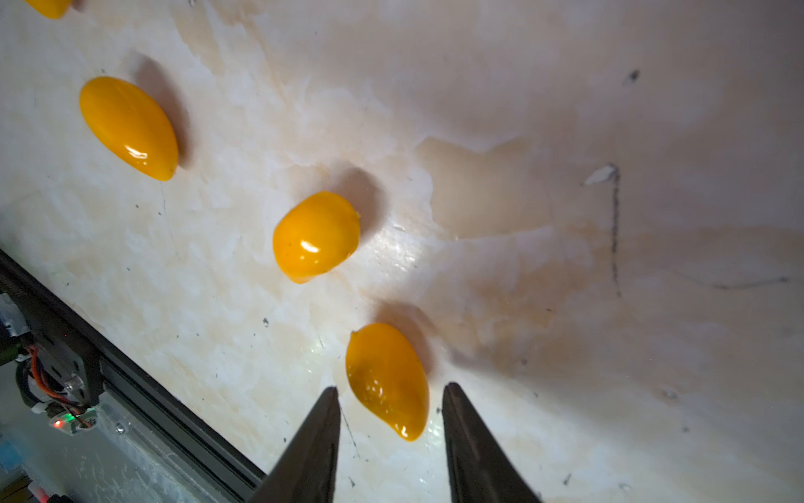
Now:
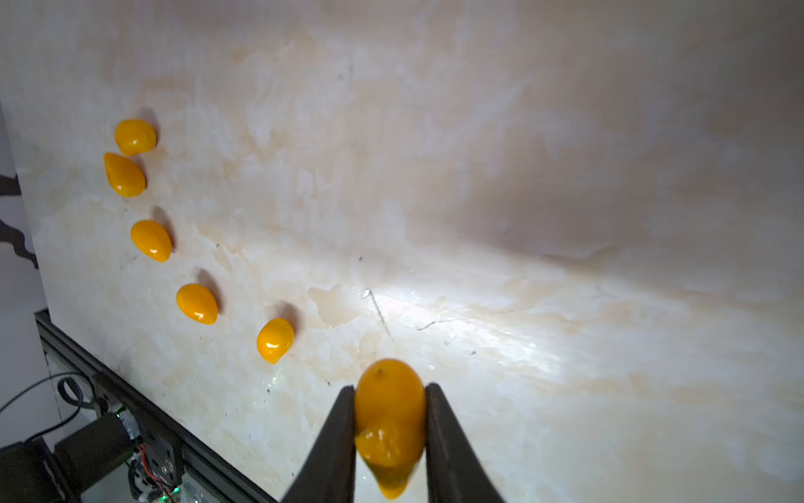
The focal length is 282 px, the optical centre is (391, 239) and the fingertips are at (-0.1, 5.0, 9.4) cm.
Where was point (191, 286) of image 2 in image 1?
[120, 88]
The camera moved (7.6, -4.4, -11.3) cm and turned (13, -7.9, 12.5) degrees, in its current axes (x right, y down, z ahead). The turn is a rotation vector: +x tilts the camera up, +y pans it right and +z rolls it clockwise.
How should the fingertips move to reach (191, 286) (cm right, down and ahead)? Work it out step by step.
Match in image 1: (120, 88)
Lens distortion: small, but non-square pixels can throw off triangulation
Depth: about 24.1 cm
Right of the camera: about -17.0 cm
Down from the camera: about 3.8 cm
Offset = (right, down, depth) - fingertips = (-17.0, 3.8, 24.1) - (-0.1, 5.0, 9.4) = (-16.9, -1.2, 14.7) cm
Between the fingers? no
